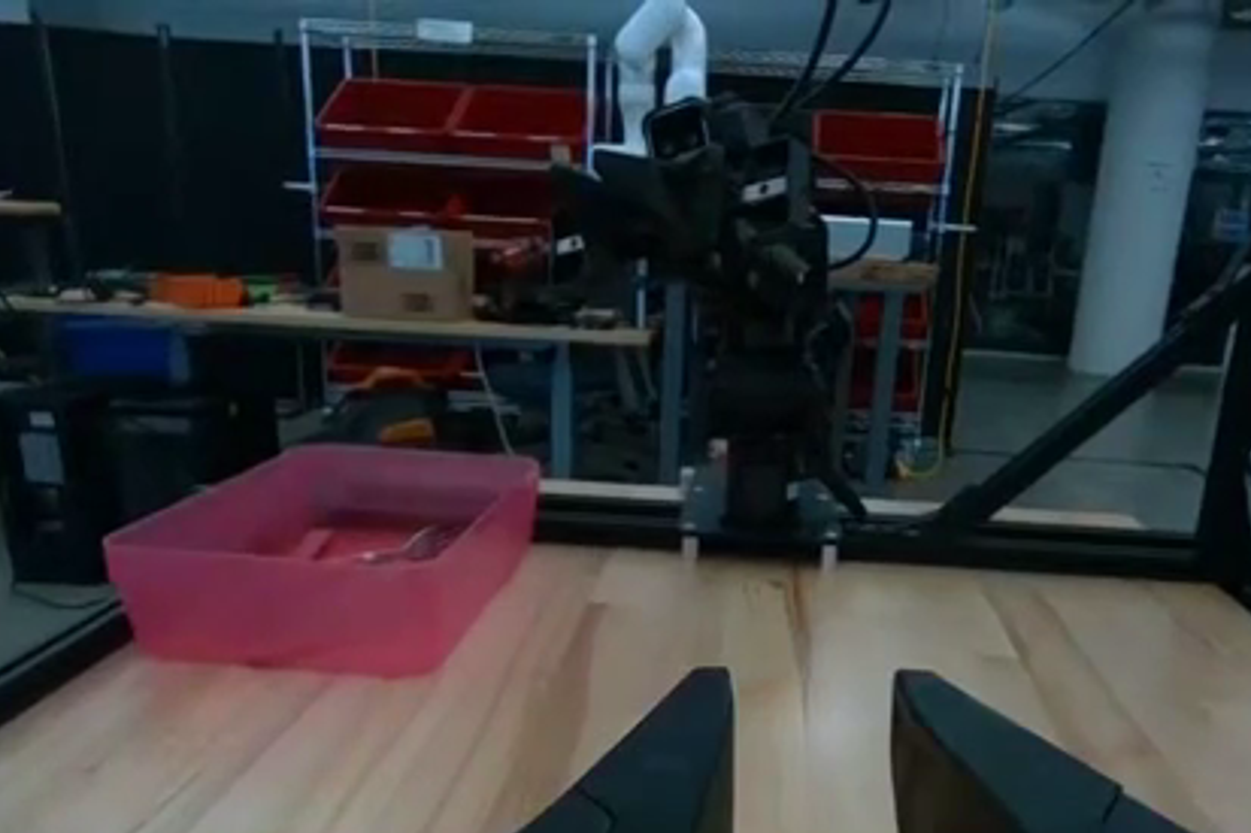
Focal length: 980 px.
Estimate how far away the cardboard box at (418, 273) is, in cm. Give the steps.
Actual size ~ 36.0 cm
Edges: (339, 270), (475, 276)
Size in the image = sqrt((475 - 339)**2 + (276 - 270)**2) = 136 px
Distance = focal length * actual size / size in the image = 980 * 36.0 / 136 = 259.4 cm
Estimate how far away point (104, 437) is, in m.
2.61
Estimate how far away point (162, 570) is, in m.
0.52
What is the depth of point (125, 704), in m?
0.49
